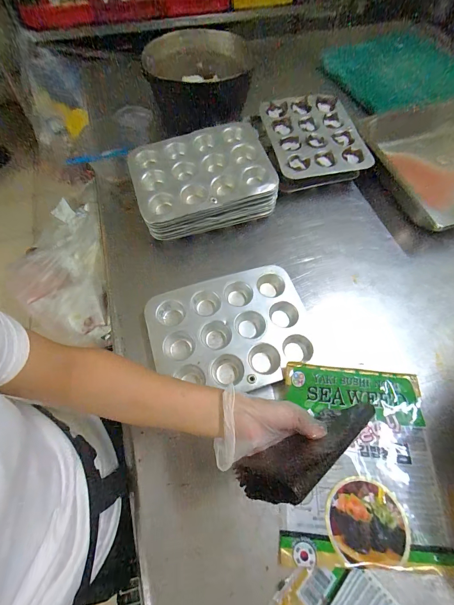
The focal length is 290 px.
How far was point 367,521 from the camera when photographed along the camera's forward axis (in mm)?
347

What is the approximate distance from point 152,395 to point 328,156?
559 millimetres

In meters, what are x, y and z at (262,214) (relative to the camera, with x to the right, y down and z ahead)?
(0.068, -0.168, 0.556)

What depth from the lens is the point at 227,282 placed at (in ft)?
1.600

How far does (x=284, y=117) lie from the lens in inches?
24.71

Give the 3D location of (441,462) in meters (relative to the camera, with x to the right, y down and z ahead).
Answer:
(0.281, 0.210, 0.380)

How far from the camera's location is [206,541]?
0.342 m

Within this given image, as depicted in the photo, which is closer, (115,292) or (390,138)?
(390,138)

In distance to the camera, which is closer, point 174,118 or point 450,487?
point 450,487

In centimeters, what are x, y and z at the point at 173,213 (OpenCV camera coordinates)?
(-9.0, -15.0, 48.9)

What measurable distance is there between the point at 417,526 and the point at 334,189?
567 mm

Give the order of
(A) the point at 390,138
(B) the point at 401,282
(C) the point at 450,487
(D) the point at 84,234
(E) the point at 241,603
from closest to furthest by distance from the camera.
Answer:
(E) the point at 241,603, (C) the point at 450,487, (B) the point at 401,282, (A) the point at 390,138, (D) the point at 84,234

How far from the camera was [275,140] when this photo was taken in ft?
1.961

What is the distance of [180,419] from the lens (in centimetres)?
29.1

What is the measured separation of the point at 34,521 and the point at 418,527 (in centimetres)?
40.8

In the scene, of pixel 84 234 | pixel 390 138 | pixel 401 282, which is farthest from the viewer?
pixel 84 234

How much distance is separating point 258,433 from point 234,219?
0.382m

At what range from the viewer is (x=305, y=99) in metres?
0.671

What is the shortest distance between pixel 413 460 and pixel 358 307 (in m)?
0.229

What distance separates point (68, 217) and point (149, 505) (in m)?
1.232

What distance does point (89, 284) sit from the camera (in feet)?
3.884

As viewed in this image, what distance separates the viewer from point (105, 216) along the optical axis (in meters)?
1.061

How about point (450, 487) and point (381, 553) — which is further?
point (450, 487)
